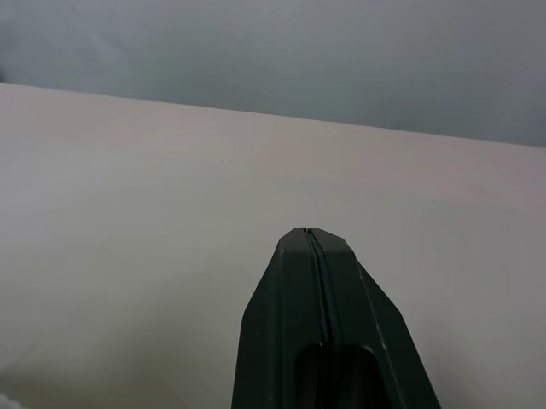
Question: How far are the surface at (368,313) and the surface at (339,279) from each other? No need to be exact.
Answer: 1 cm

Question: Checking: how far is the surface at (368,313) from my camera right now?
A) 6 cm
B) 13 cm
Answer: A

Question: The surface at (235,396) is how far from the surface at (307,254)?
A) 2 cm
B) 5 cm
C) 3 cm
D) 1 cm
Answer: C

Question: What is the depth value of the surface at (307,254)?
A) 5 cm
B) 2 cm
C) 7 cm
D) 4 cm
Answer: C

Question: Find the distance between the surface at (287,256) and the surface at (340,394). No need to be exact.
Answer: 3 cm

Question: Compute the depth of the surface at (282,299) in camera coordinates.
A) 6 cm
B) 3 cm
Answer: A

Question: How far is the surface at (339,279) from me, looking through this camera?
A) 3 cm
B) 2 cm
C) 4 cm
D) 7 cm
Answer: D

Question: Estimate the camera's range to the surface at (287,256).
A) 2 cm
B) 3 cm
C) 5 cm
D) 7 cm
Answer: D

